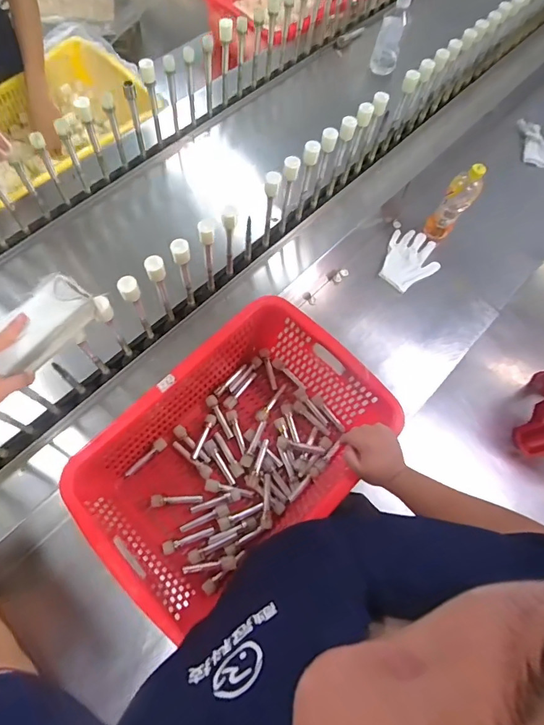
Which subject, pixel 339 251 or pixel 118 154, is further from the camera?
pixel 339 251

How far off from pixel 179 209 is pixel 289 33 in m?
0.473

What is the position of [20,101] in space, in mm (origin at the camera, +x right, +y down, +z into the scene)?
(-618, -642, 978)

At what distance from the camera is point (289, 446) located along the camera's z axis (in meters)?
0.866

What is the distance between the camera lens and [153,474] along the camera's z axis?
0.837 metres

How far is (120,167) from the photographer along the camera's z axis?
34.01 inches

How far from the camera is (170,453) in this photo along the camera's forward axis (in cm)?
84.1

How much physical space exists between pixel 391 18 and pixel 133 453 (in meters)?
1.100

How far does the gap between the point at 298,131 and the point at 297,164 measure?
2.098 ft

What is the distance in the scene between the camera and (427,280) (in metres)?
0.988

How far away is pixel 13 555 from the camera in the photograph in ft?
2.772

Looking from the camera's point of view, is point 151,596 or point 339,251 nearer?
point 151,596

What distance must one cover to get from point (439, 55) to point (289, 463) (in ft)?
2.800

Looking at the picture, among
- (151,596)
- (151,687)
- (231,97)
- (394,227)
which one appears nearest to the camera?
(151,687)

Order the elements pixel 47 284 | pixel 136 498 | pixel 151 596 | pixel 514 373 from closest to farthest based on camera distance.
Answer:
pixel 47 284 → pixel 151 596 → pixel 136 498 → pixel 514 373

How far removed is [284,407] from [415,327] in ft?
1.307

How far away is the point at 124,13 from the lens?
5.927ft

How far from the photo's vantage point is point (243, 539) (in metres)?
0.814

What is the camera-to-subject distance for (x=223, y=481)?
840mm

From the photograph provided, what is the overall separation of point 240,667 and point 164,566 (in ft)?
1.647

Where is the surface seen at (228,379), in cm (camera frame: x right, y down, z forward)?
(-9.3, 3.4, 90.7)

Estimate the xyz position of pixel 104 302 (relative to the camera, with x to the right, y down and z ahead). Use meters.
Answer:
(-0.234, -0.084, 0.583)

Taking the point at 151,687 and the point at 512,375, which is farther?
the point at 512,375
